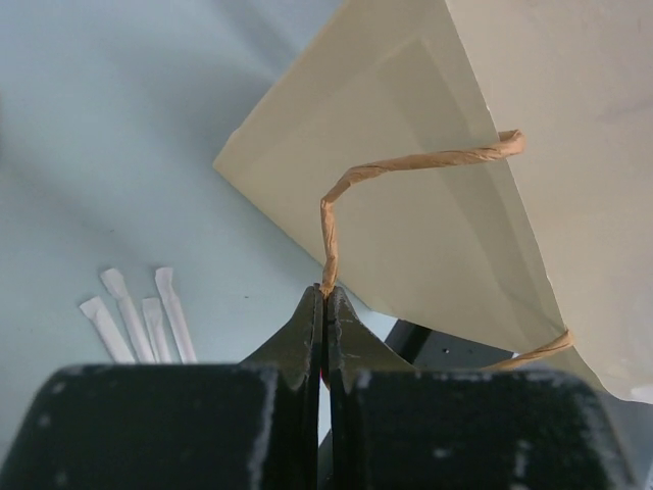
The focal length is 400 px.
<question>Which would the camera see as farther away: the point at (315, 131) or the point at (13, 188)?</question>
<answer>The point at (13, 188).</answer>
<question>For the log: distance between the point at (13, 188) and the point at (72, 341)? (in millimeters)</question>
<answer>117 mm.</answer>
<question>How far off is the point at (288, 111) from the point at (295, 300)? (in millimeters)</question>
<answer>199 mm.</answer>
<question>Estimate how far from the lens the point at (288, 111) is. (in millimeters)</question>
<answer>209 mm.</answer>
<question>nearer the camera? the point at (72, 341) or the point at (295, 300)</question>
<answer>The point at (72, 341).</answer>
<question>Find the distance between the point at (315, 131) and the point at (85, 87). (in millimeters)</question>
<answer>217 mm.</answer>
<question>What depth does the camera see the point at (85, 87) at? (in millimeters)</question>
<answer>304 mm.</answer>
